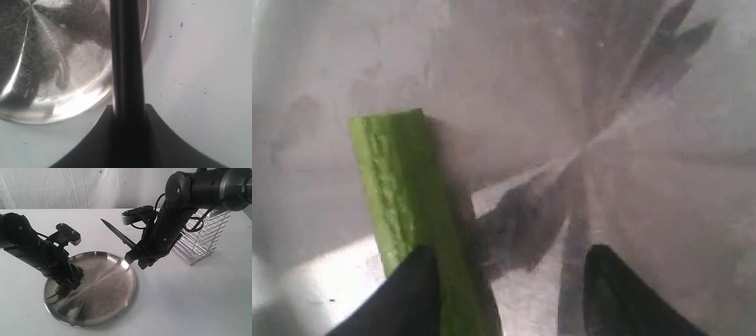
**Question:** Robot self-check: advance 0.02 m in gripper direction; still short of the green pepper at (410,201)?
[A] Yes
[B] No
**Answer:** [A]

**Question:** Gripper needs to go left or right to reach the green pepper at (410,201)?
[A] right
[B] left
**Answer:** [B]

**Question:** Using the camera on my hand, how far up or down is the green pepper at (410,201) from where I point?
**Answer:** Up: 0.006 m

